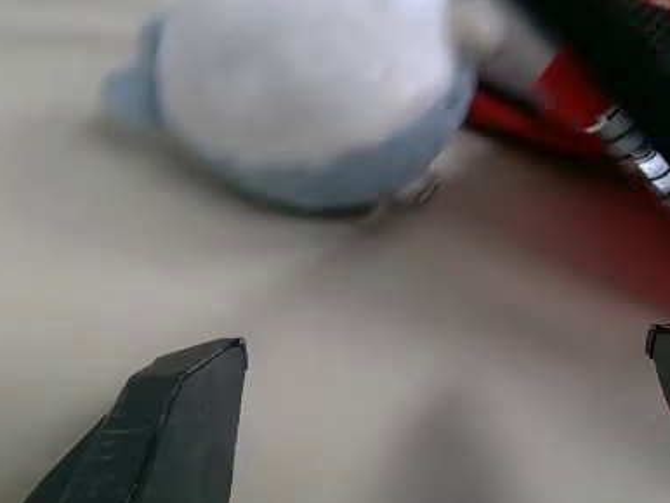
(1) Along the viewing direction, how far away is the white ball at (299, 65)? No need to be exact.
Solution: About 14cm.
(2) Find the distance between pixel (122, 203) and the camera. No need to be exact.
Solution: About 17cm.
(3) Work out how far pixel (214, 176) is from the camera's viewpoint. No need to be exact.
Solution: About 19cm.
(4) Of pixel (417, 431) and pixel (457, 47), which is a longer way from the camera?
Solution: Pixel (457, 47).
(5) Quick check: how far is the white ball at (299, 65) from pixel (214, 176)? No need to be exact.
Solution: About 5cm.
(6) Distance from camera to pixel (212, 150): does it exceed 20cm? True or false?
Solution: False.
